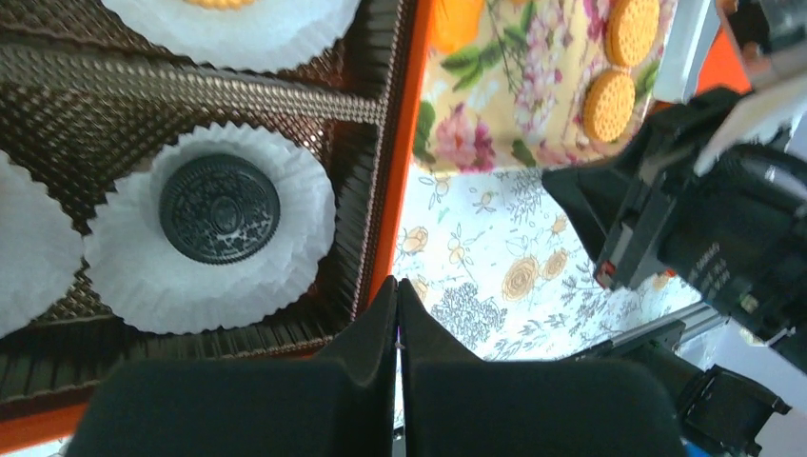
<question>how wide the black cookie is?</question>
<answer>around 4.5 centimeters</answer>
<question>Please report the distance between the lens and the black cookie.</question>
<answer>around 16.1 centimeters</answer>
